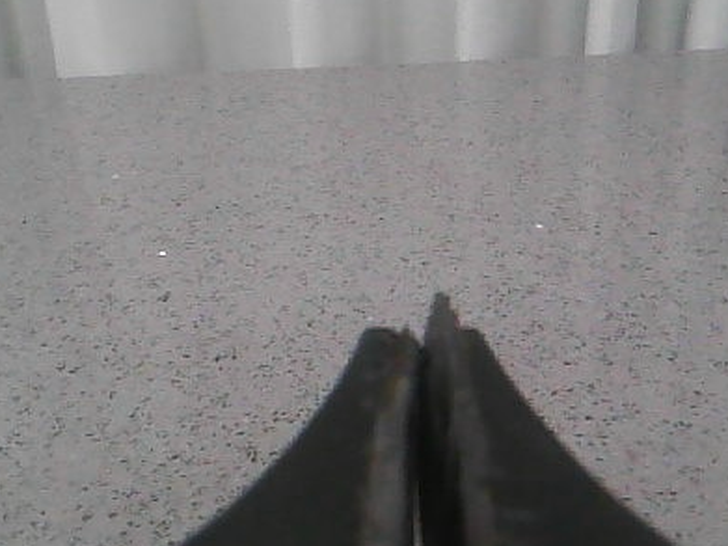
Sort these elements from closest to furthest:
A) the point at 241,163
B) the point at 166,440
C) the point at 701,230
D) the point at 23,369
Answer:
the point at 166,440 < the point at 23,369 < the point at 701,230 < the point at 241,163

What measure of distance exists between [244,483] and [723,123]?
419 mm

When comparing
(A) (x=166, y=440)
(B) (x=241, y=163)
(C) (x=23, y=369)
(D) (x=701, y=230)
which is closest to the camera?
(A) (x=166, y=440)

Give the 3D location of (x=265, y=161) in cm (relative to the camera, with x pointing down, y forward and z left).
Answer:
(-7.0, 57.1, 6.2)

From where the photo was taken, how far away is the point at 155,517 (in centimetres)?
33.0

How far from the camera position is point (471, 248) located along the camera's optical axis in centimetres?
47.1

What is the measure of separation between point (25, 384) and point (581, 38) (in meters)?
0.519

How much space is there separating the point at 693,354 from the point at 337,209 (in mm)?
212

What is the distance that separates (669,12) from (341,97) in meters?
0.290

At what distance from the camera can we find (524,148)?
1.888 feet

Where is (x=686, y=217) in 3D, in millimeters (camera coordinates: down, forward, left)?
(-30, 488, -176)

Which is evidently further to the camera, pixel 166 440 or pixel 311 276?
pixel 311 276

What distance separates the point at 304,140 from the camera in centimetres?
59.7

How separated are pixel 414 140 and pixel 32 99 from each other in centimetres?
29.0

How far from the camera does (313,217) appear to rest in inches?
19.98

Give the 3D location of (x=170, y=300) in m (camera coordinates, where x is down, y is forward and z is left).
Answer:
(0.013, 0.442, 0.091)

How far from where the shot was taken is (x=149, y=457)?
35.4cm

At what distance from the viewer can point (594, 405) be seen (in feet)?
1.194

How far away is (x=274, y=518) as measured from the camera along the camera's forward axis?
7.7cm

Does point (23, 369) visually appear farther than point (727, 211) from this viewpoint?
No

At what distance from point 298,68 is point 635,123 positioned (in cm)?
27.1

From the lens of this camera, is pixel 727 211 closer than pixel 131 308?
No

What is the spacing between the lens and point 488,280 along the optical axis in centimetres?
44.4
